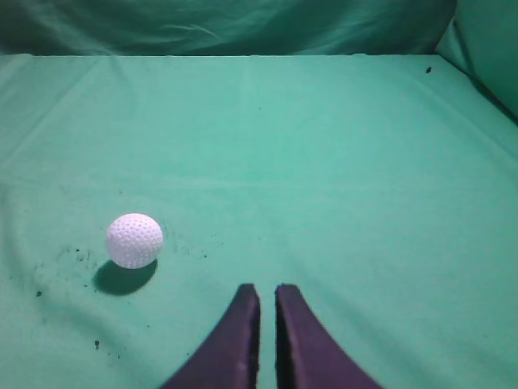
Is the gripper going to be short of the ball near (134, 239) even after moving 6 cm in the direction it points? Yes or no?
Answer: yes
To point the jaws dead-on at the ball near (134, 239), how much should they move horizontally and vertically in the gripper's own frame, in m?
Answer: left by 0.087, down by 0.079
